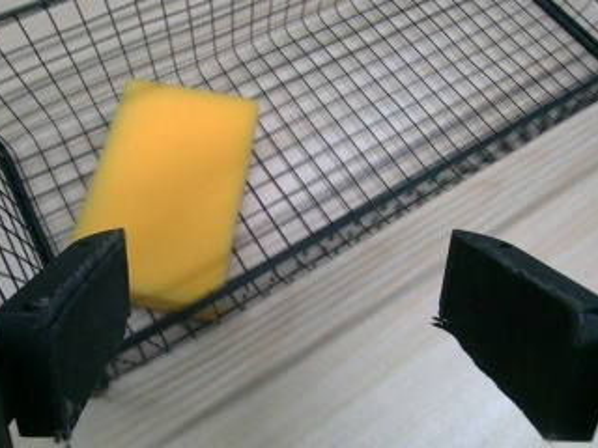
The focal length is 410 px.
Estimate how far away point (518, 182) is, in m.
0.232
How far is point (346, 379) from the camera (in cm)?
19.2
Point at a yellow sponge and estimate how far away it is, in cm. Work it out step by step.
Pixel: (172, 170)
Opposite edges: (92, 183), (235, 210)
Apparent size = √((235 - 92)² + (210 - 183)²) = 146 px
Physical size ≈ 6.7 cm
Depth = focal length · physical size / apparent size = 410 · 6.7 / 146 = 18.8 cm
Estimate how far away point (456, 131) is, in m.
0.241
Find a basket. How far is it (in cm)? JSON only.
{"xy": [406, 88], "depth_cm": 25.0}
